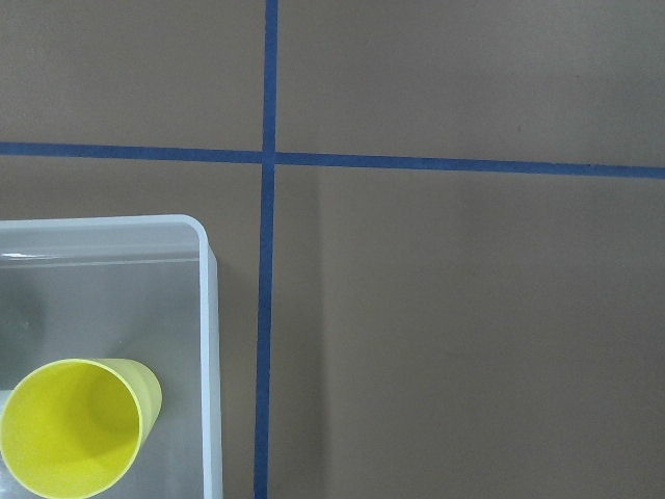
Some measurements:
Query: Tell me how far into the scene the spot at (506,402) sits, measured from the camera. Reply in plain English.
Result: Maybe 376 mm.
Query: I'd like the distance from the camera to the spot at (361,122). Reply in plain English.
Result: 386 mm.
Query: Depth to the spot at (489,182), please. Reply in plain English.
Result: 391 mm, roughly.
